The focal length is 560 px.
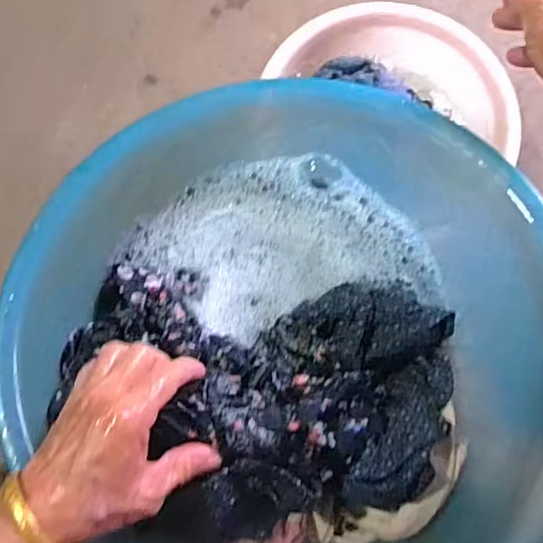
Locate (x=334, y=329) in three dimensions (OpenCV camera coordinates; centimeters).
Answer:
(4.8, 4.5, 44.3)

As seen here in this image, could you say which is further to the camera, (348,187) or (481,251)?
(348,187)

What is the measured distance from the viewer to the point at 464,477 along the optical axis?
0.40m

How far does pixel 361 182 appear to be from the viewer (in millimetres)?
501

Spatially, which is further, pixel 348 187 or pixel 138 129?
pixel 348 187

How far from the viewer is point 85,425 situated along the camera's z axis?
295 millimetres

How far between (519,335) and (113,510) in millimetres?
296

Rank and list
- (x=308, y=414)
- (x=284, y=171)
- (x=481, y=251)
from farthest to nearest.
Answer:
(x=284, y=171), (x=481, y=251), (x=308, y=414)

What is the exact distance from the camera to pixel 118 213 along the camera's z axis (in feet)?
1.53

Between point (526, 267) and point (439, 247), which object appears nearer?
point (526, 267)

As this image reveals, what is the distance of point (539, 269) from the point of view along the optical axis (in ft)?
1.27

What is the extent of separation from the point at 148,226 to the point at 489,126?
1.961ft

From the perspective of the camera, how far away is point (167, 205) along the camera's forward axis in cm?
49.1

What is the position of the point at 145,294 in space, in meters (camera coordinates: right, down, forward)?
(-0.105, 0.019, 0.458)

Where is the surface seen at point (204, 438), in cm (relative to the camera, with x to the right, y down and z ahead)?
(-4.2, 10.4, 34.4)

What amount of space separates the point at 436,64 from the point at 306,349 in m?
0.63

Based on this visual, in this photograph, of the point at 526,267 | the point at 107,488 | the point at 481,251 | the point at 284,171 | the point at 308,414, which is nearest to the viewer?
the point at 107,488

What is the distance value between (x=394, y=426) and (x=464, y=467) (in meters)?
0.07

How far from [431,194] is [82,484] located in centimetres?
34.3

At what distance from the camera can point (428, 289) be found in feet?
1.61

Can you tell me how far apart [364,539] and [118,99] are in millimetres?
773

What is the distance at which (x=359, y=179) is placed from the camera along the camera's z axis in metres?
0.50

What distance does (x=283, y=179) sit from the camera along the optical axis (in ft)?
1.65
